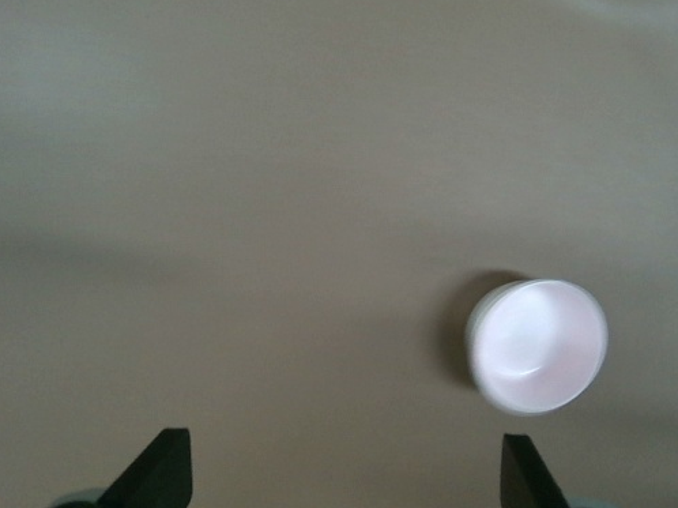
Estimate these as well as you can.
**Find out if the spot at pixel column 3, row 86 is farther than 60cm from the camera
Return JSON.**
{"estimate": false}

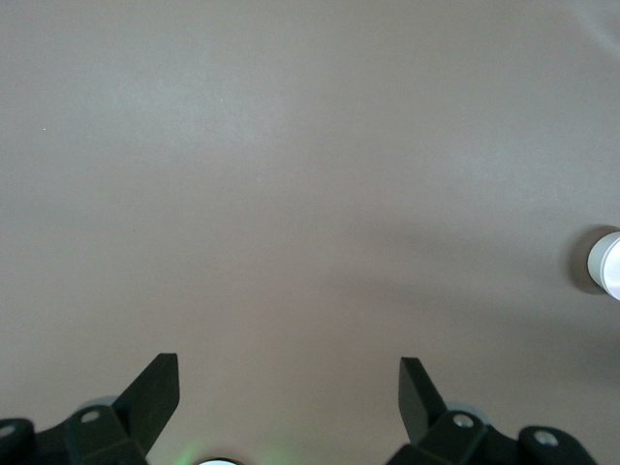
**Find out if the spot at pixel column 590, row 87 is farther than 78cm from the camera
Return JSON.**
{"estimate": false}

